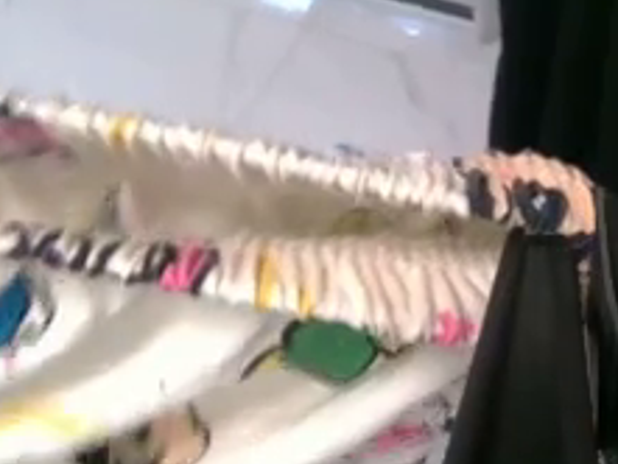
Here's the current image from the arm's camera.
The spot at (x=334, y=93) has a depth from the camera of one hundred fifty centimetres.
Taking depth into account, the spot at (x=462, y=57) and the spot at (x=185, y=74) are forty-five centimetres apart.
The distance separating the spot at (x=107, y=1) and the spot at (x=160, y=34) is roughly thirteen centimetres.
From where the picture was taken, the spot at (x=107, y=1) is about one hundred sixty-eight centimetres away.
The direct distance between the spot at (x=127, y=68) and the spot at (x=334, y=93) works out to thirty-five centimetres.
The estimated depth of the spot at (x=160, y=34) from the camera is one hundred sixty-three centimetres.
